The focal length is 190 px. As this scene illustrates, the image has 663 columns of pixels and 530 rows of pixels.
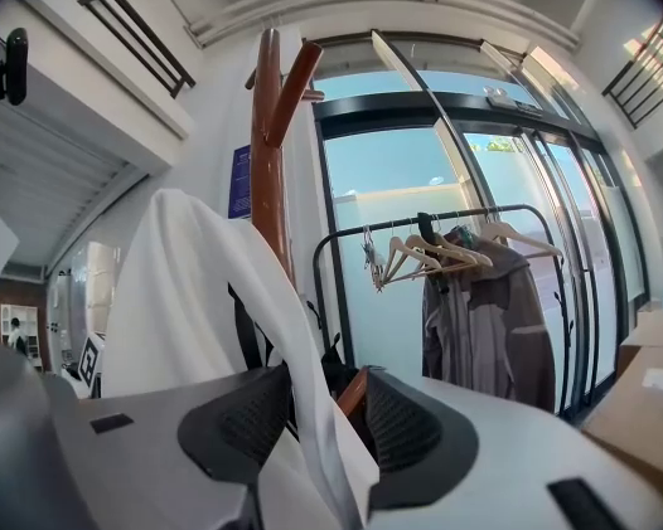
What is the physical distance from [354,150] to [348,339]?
1.238 meters

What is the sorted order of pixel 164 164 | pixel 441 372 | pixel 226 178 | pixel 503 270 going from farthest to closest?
pixel 164 164 → pixel 226 178 → pixel 441 372 → pixel 503 270

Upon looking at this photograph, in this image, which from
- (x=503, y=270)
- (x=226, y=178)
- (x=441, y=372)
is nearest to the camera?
(x=503, y=270)

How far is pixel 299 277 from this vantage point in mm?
740

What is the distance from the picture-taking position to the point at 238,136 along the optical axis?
0.943 m

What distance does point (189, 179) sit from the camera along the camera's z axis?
0.967m

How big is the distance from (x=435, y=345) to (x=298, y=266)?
26.74 inches

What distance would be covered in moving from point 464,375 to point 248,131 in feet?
5.282

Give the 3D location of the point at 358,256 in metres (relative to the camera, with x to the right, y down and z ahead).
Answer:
(0.144, -0.047, 1.000)

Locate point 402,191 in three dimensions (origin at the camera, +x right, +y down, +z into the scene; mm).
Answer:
(449, -463, 1123)

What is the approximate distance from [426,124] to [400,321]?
1.447 metres

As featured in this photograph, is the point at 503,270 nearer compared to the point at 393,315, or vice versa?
the point at 503,270

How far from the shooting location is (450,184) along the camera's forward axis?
1.099 metres

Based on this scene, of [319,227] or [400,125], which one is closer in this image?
[319,227]

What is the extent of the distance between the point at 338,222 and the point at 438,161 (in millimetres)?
846

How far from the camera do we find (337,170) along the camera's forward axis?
121.5cm

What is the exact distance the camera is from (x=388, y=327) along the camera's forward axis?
92.2cm

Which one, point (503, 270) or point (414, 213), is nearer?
point (503, 270)

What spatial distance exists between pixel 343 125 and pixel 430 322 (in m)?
1.420

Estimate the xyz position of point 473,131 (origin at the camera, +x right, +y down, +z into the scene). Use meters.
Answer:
(1.094, -1.041, 1.103)

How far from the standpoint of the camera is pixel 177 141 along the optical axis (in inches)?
41.84

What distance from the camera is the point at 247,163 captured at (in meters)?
0.883

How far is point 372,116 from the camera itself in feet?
3.882
